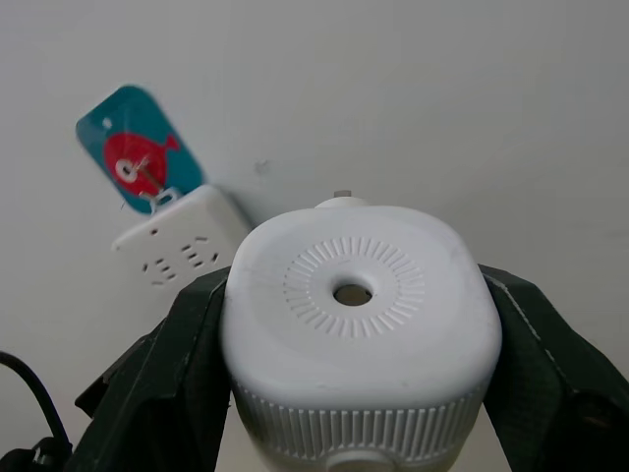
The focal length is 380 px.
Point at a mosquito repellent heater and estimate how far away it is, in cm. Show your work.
Location: (361, 328)
Edges: (222, 334), (500, 334)
Span in pixels = 500 - 222 = 278 px
Physical span: about 5.2 cm
Depth = focal length * physical span / span in pixels = 380 * 5.2 / 278 = 7.1 cm
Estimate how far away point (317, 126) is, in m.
0.23
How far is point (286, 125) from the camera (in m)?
0.24
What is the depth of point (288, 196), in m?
0.26
